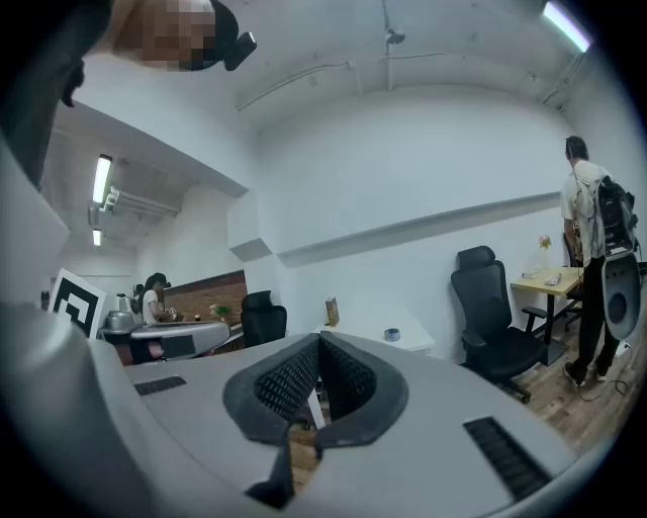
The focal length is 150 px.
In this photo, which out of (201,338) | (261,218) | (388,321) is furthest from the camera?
(261,218)

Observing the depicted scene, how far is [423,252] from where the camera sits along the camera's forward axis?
1140 mm

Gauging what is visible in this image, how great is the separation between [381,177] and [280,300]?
134.9 centimetres

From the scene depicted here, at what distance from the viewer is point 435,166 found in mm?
993

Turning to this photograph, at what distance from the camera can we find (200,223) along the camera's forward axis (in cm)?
183.6

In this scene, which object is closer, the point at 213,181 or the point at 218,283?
the point at 213,181

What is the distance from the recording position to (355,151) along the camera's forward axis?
3.933 ft

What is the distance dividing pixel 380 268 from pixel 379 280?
103 mm

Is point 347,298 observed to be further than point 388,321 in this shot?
Yes

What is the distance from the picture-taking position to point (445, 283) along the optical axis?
1067 millimetres

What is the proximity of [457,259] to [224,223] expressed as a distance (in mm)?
2458

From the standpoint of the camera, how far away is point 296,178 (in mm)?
1347

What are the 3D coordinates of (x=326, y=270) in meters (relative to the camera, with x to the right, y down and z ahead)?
(0.020, 0.122, 1.376)

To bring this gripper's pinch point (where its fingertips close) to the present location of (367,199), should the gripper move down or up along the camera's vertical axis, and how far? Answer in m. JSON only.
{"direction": "up", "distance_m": 0.510}

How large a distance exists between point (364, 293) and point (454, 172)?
4.264 ft

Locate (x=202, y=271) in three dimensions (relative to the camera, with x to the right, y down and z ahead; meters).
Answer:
(-1.628, 0.195, 1.736)

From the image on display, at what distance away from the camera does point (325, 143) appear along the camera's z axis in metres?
1.290

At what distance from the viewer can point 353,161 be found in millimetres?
1199

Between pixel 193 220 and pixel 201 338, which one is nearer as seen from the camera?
pixel 201 338

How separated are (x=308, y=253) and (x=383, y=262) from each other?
2.231 ft

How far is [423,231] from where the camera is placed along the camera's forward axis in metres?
1.147

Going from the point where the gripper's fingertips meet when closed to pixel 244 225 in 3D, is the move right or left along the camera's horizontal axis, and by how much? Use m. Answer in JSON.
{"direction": "left", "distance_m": 0.715}

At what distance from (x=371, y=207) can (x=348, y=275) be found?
59.8 cm

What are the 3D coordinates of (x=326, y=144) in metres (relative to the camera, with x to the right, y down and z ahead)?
(0.022, -1.099, 1.287)

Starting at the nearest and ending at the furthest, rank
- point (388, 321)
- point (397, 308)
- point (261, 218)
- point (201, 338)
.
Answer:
point (201, 338) < point (388, 321) < point (397, 308) < point (261, 218)

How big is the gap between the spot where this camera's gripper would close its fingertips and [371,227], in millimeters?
1124

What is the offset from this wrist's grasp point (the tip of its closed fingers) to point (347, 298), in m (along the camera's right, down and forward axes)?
(0.212, 0.313, 1.196)
